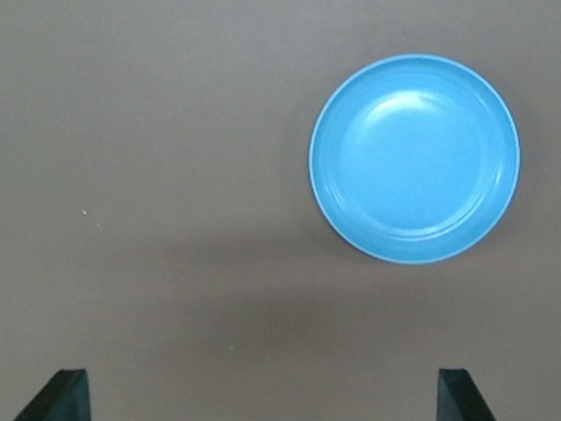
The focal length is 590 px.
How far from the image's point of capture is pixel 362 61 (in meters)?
0.556

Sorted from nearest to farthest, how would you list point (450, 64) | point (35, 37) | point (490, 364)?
point (450, 64) < point (35, 37) < point (490, 364)

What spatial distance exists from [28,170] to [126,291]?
0.509 feet

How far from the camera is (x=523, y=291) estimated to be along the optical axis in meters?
0.589

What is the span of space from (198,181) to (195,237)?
0.186 feet

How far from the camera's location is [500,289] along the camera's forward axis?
59.0cm

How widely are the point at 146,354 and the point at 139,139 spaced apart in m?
0.221

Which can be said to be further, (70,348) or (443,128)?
(70,348)

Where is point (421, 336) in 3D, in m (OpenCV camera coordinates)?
(0.143, 0.127, 0.603)

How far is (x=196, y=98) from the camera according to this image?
1.871 ft

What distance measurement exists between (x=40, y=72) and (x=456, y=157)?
1.357 ft

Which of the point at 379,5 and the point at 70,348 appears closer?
the point at 379,5

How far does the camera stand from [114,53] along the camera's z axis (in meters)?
0.566

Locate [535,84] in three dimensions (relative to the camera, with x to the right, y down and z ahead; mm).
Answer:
(247, -122, 551)

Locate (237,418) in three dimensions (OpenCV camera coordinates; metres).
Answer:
(-0.043, 0.214, 0.630)

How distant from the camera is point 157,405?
63.2cm

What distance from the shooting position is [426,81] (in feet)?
1.788

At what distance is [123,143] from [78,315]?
0.183 metres

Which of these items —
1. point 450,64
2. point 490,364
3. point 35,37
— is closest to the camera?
point 450,64

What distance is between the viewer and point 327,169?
55.9 centimetres

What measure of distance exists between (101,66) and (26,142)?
0.107 m

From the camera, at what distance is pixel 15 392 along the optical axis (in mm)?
637

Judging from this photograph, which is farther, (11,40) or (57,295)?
(57,295)
